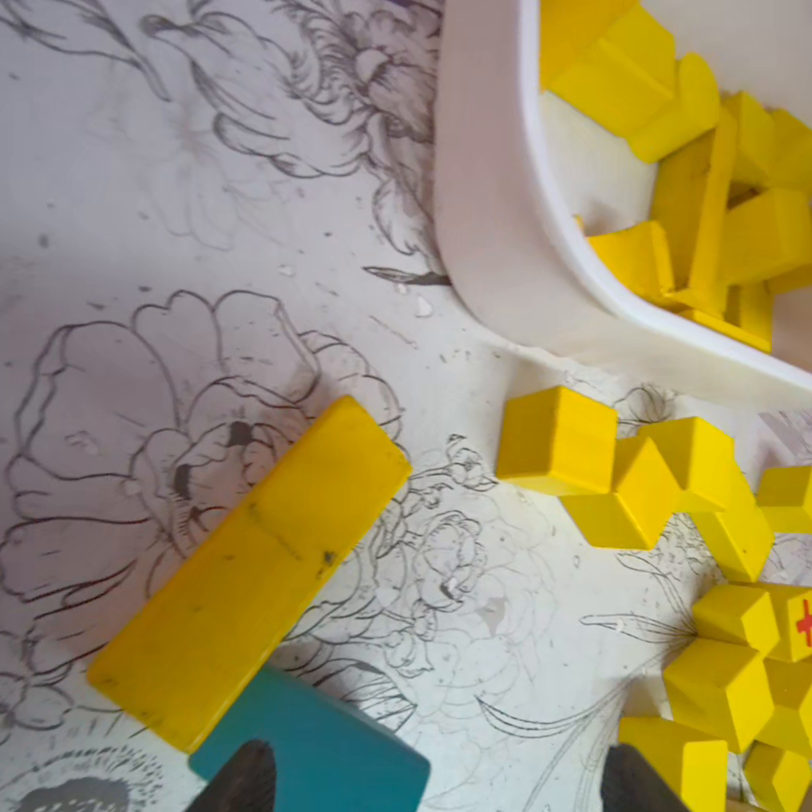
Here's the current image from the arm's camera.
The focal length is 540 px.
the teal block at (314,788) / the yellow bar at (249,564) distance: 2.2 inches.
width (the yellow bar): 1.2 inches.
